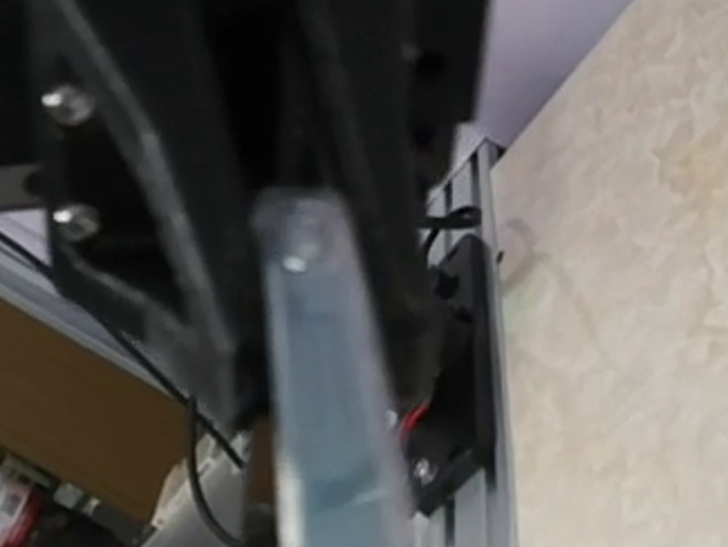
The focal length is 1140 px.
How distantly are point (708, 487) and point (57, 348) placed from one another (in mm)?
1525

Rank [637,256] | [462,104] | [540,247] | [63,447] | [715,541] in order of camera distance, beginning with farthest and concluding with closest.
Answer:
1. [63,447]
2. [540,247]
3. [637,256]
4. [715,541]
5. [462,104]

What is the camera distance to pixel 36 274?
846mm

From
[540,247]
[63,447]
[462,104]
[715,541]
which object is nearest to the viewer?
[462,104]

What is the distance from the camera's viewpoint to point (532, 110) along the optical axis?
0.764 metres

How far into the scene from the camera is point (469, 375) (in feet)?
1.876

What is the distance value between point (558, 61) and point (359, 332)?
2.118ft

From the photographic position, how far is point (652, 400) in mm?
433

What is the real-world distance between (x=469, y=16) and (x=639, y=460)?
26.0cm

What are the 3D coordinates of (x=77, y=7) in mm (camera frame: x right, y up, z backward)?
(-38, 36, -148)

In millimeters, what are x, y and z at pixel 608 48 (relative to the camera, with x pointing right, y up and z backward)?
(148, 135, -676)

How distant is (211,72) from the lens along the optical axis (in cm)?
14.6

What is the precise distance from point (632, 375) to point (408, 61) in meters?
0.327

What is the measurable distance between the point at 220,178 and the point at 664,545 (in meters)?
0.288

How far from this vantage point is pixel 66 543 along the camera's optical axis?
1007 millimetres

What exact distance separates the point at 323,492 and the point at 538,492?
0.382 m

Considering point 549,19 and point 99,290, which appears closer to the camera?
point 99,290

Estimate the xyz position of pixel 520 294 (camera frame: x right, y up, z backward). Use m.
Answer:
(0.082, -0.011, -0.597)

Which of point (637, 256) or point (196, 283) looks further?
point (637, 256)

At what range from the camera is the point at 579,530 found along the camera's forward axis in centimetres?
42.9

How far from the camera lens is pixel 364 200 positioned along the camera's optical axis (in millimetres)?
138

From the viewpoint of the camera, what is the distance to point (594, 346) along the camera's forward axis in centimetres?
49.6

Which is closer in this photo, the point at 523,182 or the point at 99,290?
the point at 99,290
